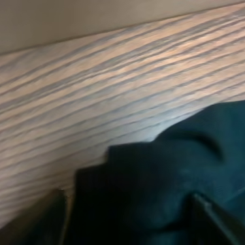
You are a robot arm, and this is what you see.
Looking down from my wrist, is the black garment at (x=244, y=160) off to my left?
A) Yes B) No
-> B)
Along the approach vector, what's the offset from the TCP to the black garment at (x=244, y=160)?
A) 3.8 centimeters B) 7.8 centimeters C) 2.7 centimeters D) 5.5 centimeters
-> C)
